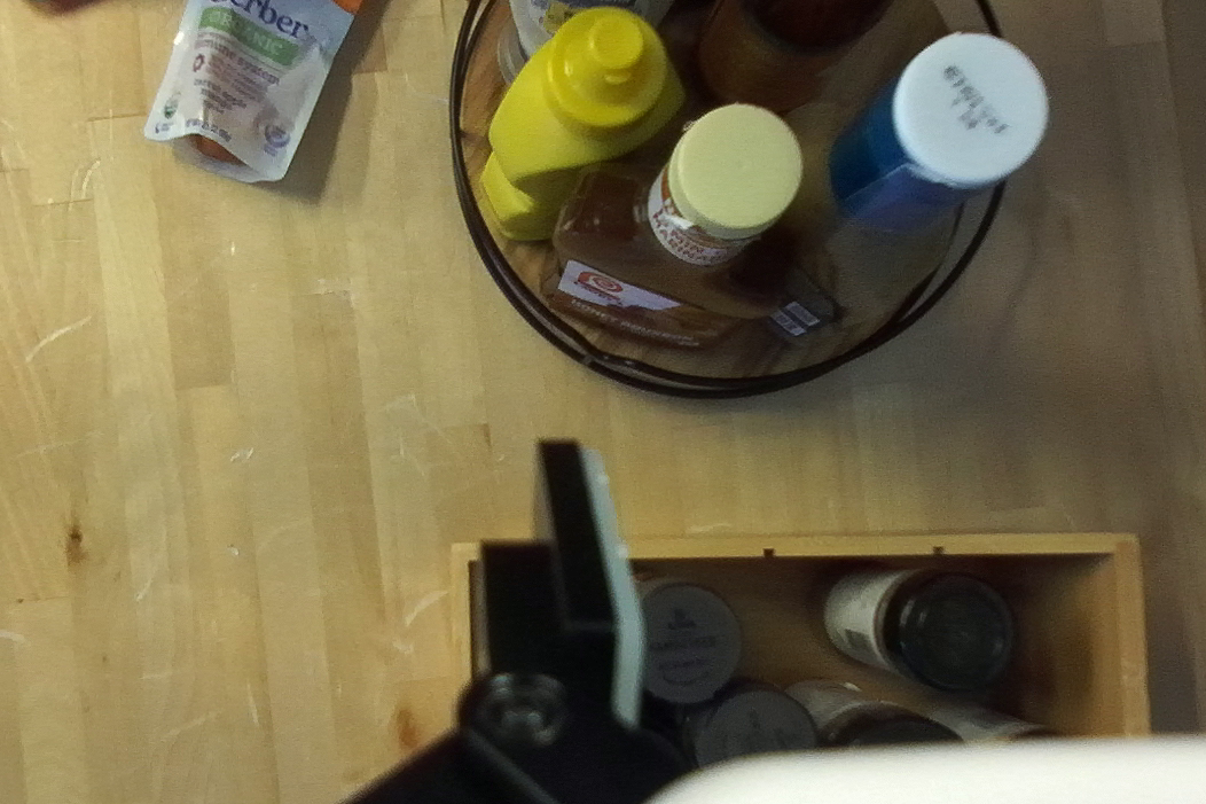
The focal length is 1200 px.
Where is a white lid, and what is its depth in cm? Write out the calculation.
Pixel: (972, 91)
Endpoints: (970, 33), (970, 187)
Apparent size = 187 - 33 = 154 px
True size ≈ 4.2 cm
Depth = focal length * true size / apparent size = 1200 * 4.2 / 154 = 32.7 cm
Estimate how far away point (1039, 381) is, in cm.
55.7
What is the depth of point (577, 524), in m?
0.144
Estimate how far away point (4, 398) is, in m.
0.549
